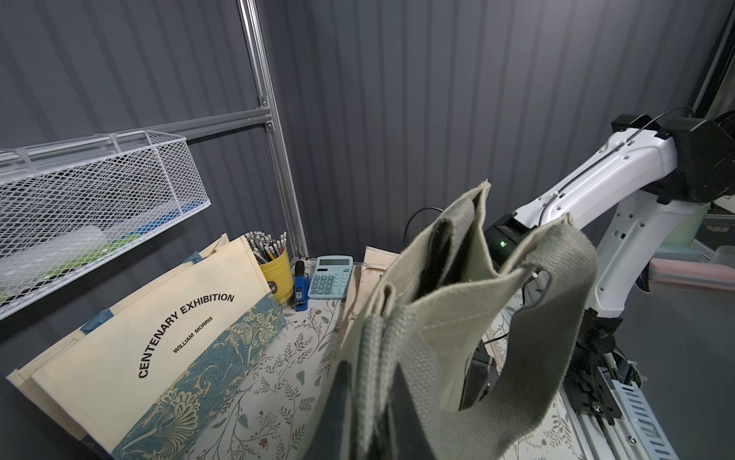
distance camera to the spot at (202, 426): 0.470 meters
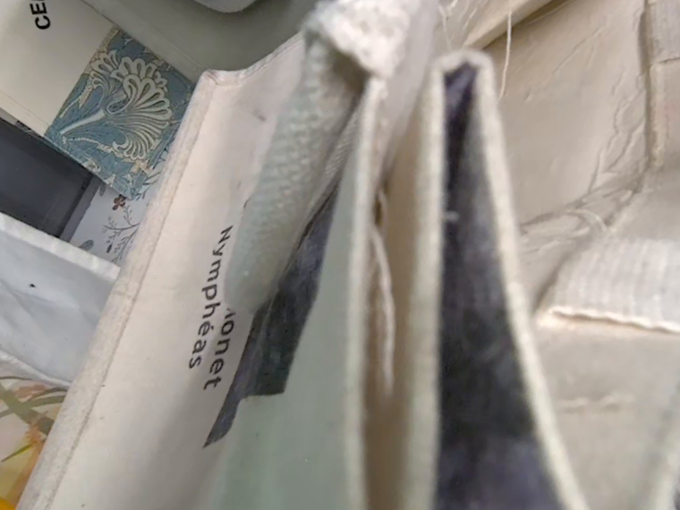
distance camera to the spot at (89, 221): 0.622 meters
